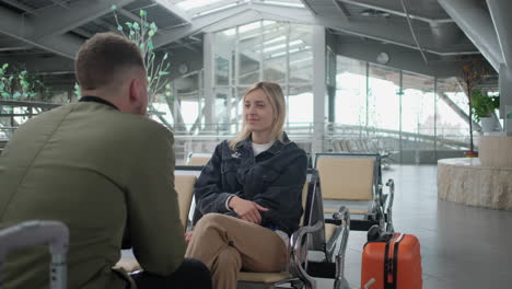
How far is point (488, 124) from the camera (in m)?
9.172
